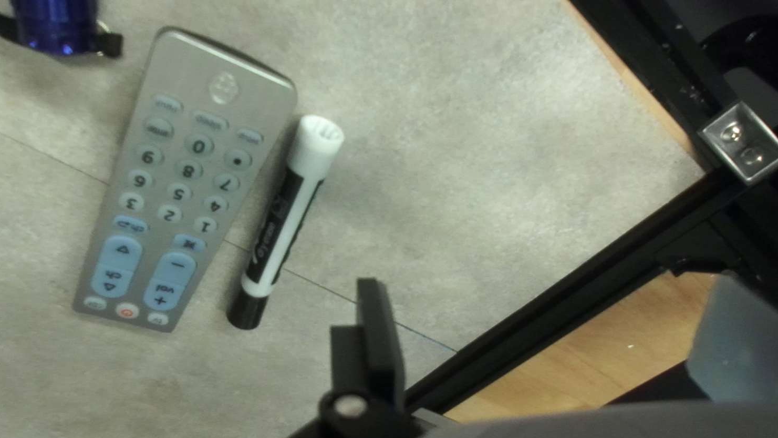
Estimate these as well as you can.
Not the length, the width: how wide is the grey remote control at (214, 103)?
~4.7 cm

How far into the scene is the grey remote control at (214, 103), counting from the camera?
~18.9 cm

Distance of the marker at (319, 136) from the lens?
~21.6 cm

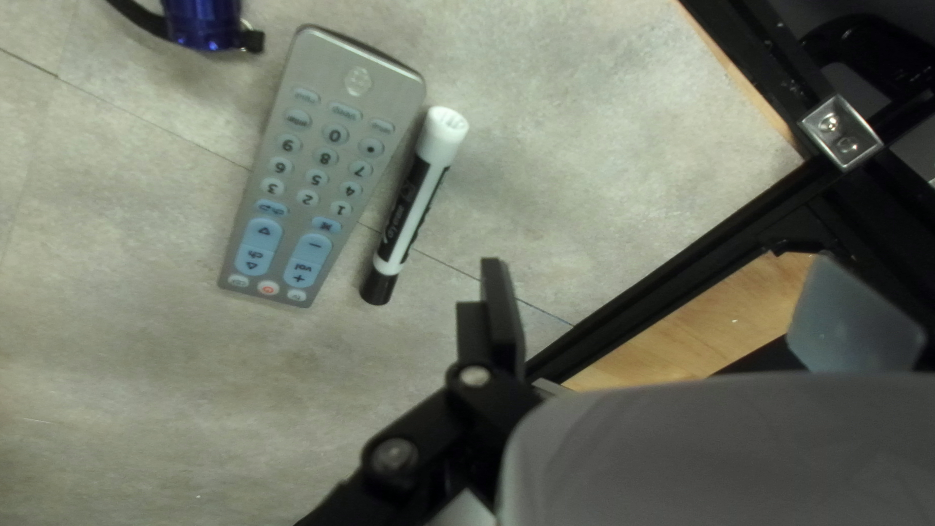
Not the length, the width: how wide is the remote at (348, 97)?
~4.7 cm

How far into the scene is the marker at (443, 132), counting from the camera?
~21.6 cm

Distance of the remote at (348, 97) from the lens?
~19.0 cm

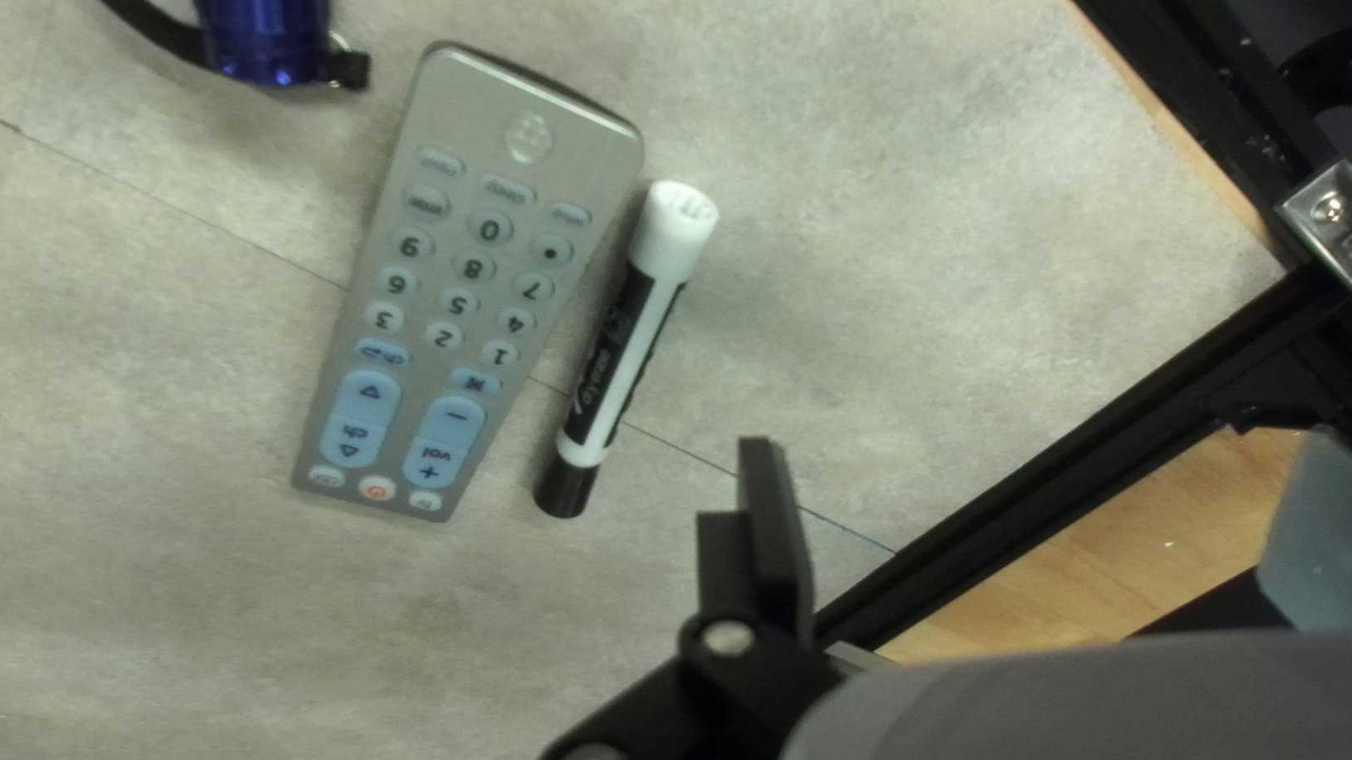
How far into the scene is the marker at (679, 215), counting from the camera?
~21.6 cm

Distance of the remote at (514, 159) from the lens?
~18.9 cm

